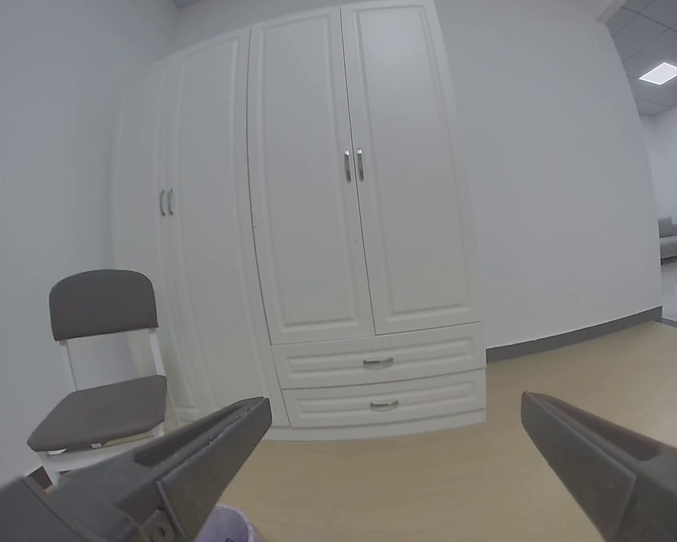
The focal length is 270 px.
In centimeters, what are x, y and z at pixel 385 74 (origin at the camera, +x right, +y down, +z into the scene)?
(14.7, -73.2, 86.5)

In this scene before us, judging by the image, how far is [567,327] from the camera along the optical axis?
4.264 ft

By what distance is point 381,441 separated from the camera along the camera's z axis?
0.979 meters

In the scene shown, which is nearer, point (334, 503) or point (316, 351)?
point (334, 503)

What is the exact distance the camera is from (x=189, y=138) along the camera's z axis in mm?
1026

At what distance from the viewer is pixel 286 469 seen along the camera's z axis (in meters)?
0.896

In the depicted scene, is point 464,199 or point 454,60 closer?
point 464,199

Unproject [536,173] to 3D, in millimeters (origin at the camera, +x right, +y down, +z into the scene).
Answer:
(1142, -583, 1271)

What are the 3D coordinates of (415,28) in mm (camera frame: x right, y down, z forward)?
(262, -968, 821)

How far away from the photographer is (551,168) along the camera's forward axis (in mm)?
1248

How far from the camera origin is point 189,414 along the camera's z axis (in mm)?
1146

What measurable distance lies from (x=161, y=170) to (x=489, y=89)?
179.8 cm

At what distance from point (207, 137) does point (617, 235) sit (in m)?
2.358

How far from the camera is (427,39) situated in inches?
32.24

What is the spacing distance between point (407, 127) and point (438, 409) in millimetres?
1061

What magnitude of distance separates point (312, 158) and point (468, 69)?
1245 mm

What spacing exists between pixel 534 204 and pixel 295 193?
1.329 m

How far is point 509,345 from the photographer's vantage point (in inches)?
54.47

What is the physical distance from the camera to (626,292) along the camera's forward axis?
119.2 cm

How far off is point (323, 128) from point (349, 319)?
0.695 m
